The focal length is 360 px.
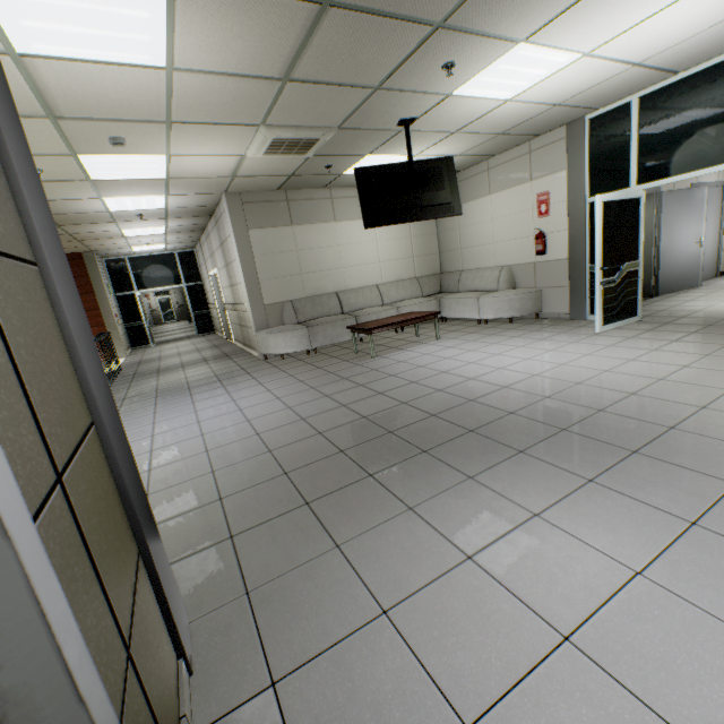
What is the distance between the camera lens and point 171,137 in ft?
13.8

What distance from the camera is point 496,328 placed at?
703 cm

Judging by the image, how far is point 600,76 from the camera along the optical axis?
14.5ft

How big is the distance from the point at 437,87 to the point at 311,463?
13.9 ft

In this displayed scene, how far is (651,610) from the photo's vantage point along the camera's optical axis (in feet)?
4.65

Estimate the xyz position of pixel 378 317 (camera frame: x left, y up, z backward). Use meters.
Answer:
(-0.35, 0.97, -7.82)

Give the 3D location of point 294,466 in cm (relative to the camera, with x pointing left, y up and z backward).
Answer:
(55, -86, -297)

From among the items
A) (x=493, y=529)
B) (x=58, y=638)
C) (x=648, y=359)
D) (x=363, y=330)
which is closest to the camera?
(x=58, y=638)

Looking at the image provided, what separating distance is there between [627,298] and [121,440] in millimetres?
6760

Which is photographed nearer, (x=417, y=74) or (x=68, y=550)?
(x=68, y=550)

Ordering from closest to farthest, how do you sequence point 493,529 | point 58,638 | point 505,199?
point 58,638
point 493,529
point 505,199

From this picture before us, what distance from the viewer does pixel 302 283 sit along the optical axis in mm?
7848

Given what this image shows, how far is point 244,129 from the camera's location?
4312 mm

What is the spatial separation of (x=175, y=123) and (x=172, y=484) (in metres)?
3.73

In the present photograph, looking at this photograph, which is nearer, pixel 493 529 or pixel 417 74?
pixel 493 529

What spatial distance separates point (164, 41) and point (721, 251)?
11.9 meters

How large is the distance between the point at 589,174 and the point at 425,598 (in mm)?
6927

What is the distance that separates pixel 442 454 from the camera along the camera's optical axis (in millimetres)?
2797

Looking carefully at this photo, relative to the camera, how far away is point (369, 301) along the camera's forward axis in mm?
8375

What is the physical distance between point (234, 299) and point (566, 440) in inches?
317

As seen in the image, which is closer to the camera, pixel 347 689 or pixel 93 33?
pixel 347 689

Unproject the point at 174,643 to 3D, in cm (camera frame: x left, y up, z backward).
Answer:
(72, -109, -140)

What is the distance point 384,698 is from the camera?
127 cm
